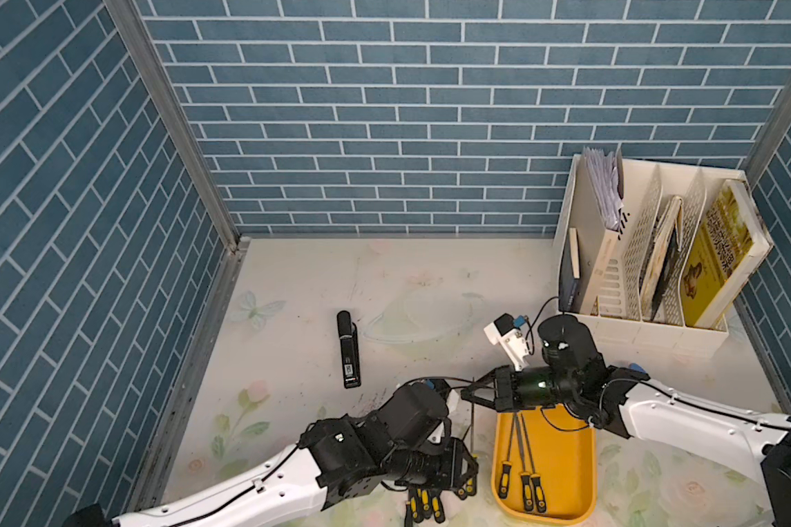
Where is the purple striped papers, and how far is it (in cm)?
(604, 167), 93.6 cm
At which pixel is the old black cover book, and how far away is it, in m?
(657, 282), 1.039 m
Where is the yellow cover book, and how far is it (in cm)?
(734, 245), 90.1 cm
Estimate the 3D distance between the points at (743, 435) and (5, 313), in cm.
86.1
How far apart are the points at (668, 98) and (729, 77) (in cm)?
11.1
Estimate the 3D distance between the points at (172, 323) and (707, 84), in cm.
115.0
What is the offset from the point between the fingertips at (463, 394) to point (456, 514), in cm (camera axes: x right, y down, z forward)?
-1.1, 20.4, 2.6
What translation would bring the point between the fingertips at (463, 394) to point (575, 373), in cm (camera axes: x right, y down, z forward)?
14.5, -5.8, -13.7
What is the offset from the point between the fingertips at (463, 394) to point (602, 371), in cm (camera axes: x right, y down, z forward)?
18.9, -5.5, -11.3
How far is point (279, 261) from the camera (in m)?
1.197
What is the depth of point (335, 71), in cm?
95.1
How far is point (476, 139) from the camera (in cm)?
106.4
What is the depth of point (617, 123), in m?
1.040
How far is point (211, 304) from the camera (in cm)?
116.7
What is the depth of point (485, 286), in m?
1.146
